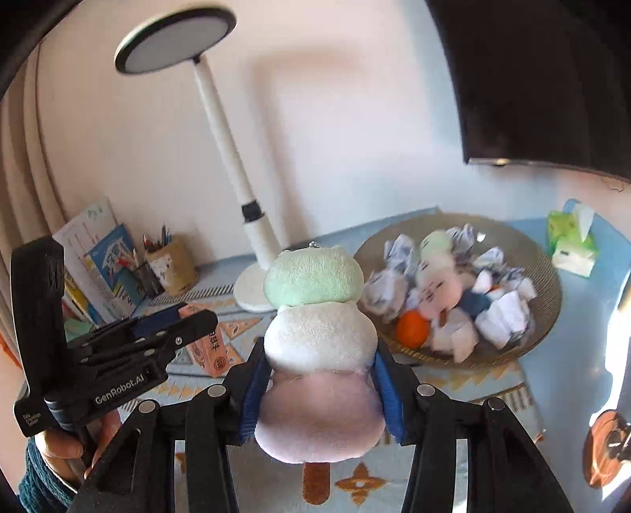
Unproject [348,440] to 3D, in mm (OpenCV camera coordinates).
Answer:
(12, 67, 71)

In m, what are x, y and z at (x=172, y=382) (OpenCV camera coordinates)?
(-0.218, 0.183, 0.288)

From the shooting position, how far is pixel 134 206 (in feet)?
1.59

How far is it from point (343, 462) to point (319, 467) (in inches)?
5.33

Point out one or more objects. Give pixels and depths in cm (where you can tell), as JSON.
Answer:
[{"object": "plush toy", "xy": [319, 349], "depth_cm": 9.5}, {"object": "green tissue pack", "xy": [572, 241]}]

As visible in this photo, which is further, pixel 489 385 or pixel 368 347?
pixel 489 385

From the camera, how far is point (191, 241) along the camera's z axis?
526mm

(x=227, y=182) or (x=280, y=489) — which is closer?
(x=280, y=489)

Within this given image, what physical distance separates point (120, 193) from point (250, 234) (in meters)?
0.41

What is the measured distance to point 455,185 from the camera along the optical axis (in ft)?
1.32

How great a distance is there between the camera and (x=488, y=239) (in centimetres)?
29.9

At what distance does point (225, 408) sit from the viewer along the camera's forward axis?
2.56 inches

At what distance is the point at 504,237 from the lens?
0.911 feet

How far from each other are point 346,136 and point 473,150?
209mm

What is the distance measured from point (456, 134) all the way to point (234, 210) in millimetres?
455

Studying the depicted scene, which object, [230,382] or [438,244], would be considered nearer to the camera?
[230,382]

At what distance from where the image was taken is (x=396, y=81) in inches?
12.60

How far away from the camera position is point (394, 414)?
0.07 meters
